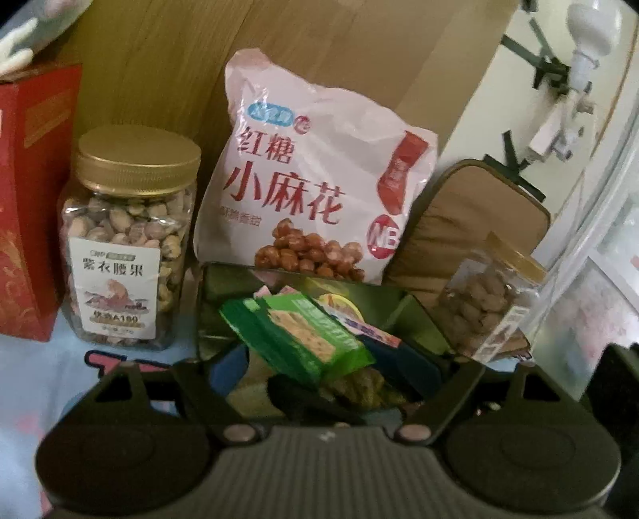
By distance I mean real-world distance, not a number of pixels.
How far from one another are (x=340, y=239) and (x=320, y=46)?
6.86 inches

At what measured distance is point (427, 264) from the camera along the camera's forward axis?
0.408 m

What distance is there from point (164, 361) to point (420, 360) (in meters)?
0.189

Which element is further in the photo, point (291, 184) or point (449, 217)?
point (449, 217)

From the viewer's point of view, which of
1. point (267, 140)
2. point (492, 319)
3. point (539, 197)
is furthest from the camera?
point (539, 197)

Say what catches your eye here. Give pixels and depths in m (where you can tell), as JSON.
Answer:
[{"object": "green cracker packet", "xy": [295, 339]}, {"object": "green tray", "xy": [423, 315], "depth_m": 0.269}]

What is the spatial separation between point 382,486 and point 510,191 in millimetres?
451

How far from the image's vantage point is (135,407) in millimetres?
60

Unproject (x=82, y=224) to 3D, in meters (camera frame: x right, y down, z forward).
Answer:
(-0.140, -0.028, 0.125)

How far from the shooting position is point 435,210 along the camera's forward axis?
35.6cm

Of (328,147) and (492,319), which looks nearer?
(328,147)

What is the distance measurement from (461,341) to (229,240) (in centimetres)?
27.0

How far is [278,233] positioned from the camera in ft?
0.745

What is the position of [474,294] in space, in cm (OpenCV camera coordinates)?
(16.9, 2.3, 31.3)

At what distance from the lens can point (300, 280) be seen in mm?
232

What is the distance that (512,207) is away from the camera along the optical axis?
393mm

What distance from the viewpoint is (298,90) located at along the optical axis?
0.651 ft

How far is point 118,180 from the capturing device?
0.406 ft
